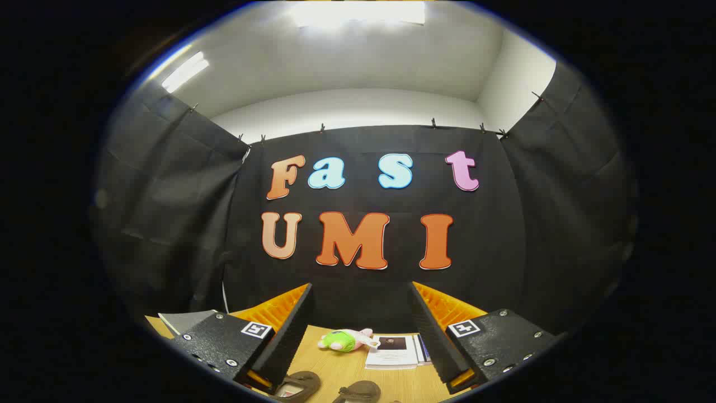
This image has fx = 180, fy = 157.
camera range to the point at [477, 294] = 697 millimeters
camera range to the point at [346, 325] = 744 millimeters
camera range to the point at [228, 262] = 927 millimeters
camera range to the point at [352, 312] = 770 millimeters
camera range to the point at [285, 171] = 1157 millimeters
